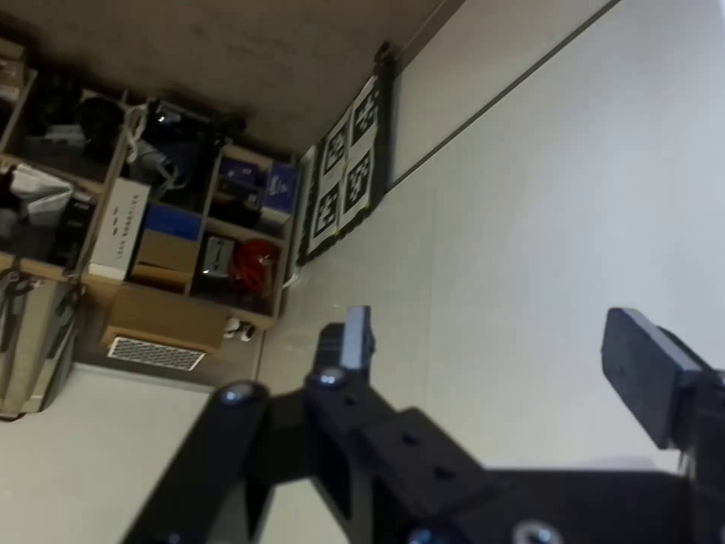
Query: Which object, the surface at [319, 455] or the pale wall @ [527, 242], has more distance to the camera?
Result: The pale wall @ [527, 242].
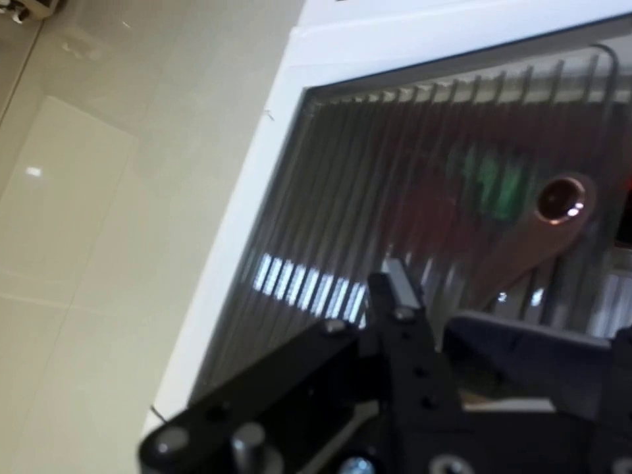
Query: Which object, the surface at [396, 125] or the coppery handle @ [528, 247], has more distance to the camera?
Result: The surface at [396, 125].
